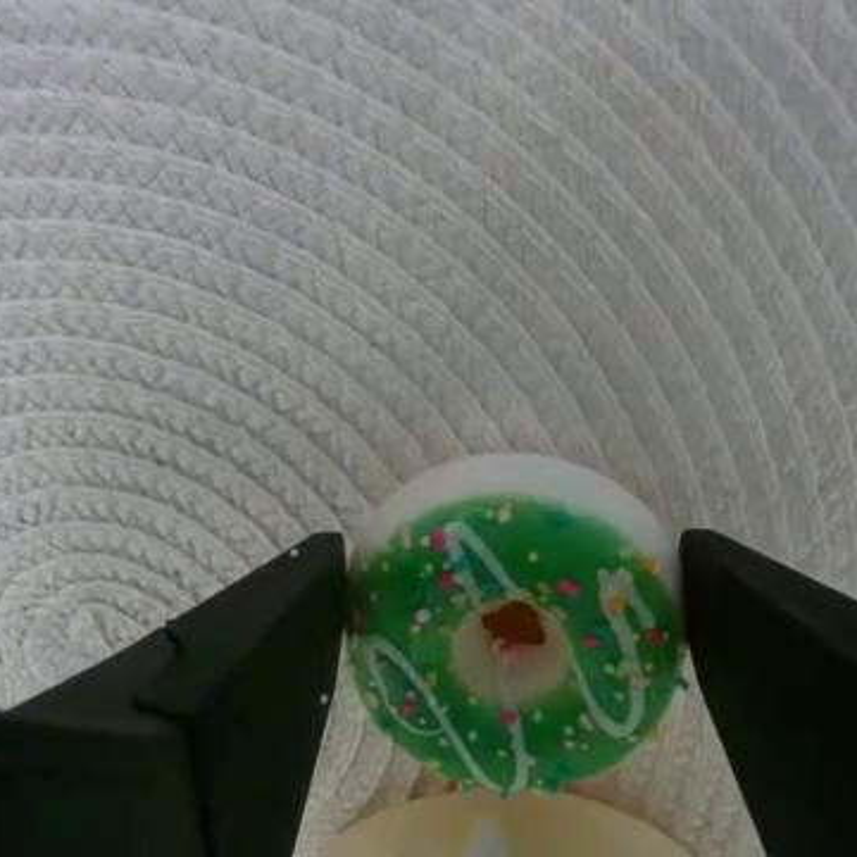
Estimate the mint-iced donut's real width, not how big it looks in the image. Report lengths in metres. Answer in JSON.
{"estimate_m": 0.041}
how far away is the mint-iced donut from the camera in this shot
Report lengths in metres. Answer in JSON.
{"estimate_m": 0.098}
